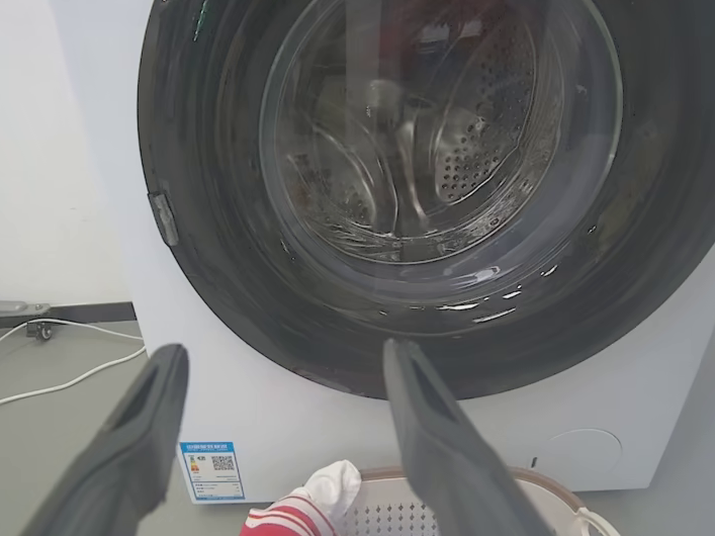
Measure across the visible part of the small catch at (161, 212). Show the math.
Physical span: about 4.8 cm
Opposite edges: (155, 192), (173, 246)
Span in the image = sqrt((173 - 155)^2 + (246 - 192)^2) = 57 px
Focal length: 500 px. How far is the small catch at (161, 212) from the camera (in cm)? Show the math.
Distance from the camera = focal length * physical span / span in the image = 500 * 4.8 / 57 = 42.1 cm
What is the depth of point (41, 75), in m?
0.944
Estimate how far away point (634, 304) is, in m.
0.449
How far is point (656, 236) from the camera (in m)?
0.423
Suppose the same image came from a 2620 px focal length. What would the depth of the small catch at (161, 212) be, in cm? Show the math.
Distance from the camera = focal length * physical span / span in the image = 2620 * 4.8 / 57 = 220.6 cm
